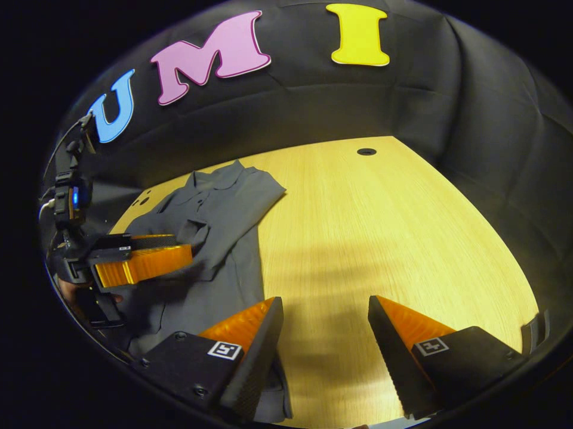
**Question:** Along the viewing direction, how far away is the point at (460, 148)? Report lengths in meters.
**Answer:** 0.395

**Question:** Depth to the point at (292, 104), please. Report lengths in meters.
**Answer:** 0.489

**Question:** depth from camera for the point at (423, 264)
Report lengths in meters.
**Answer:** 0.187

**Question:** Figure out whether the point at (410, 242) or the point at (201, 106) is nearer the camera.
**Answer:** point at (410, 242)

**Question:** How far does the camera sit from the point at (464, 120)? Report lengths in meters.
**Answer:** 0.336

**Question:** Distance of the point at (221, 122) from the lens? Report lengths in meters.
**Answer:** 0.529

